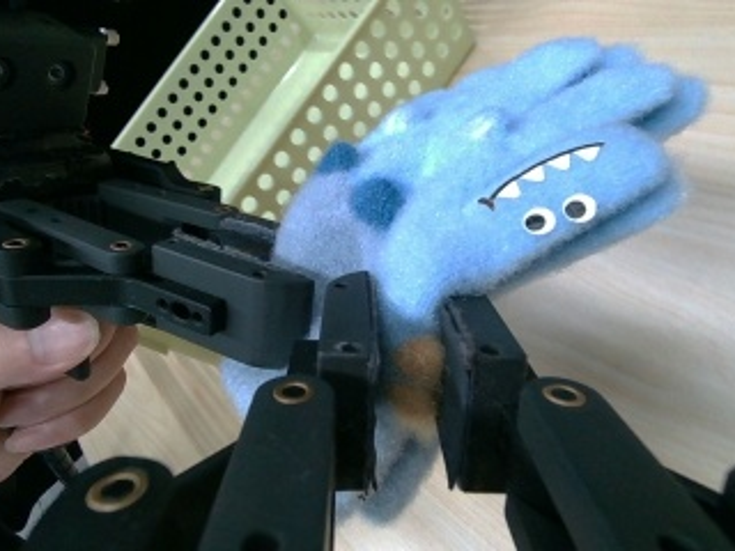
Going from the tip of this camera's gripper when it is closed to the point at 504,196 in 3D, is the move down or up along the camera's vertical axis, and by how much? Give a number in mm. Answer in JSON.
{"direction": "up", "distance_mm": 21}

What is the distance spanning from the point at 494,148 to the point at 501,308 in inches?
5.90

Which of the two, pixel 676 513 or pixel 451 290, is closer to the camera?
pixel 676 513

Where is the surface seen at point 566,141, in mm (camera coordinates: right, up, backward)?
(34, 23, -87)

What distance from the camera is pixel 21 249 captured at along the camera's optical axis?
11.0cm

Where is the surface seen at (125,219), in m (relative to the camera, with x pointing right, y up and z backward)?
(-0.080, 0.018, -0.161)

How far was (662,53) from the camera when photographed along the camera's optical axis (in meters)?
0.249

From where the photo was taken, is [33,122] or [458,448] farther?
[33,122]

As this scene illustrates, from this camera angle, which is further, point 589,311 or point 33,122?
point 589,311

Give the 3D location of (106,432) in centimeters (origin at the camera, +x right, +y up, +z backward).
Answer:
(-19.5, -11.8, -36.5)

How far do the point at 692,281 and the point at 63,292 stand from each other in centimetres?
21.2

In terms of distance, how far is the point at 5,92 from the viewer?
14.2 centimetres

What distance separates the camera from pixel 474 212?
0.091 meters

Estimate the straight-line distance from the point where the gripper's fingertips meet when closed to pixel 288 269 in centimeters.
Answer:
2.5

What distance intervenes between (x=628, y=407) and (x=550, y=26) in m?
0.228

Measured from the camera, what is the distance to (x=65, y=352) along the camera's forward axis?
133mm

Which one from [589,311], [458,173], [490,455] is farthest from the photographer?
[589,311]

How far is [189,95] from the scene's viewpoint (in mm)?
412

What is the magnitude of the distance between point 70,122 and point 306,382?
15.1 cm

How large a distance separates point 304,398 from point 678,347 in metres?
0.174

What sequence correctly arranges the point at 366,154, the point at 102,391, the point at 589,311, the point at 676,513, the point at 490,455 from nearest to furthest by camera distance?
the point at 676,513
the point at 490,455
the point at 366,154
the point at 102,391
the point at 589,311

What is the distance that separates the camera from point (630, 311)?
203 mm

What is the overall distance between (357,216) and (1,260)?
0.268 ft

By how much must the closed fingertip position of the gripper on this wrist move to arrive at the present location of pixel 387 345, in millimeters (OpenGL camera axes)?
(-1, -6, 20)

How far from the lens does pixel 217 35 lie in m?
0.412

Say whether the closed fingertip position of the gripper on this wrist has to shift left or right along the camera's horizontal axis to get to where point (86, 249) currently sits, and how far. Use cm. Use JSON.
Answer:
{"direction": "left", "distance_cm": 7.2}

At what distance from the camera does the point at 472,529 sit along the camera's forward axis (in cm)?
19.8
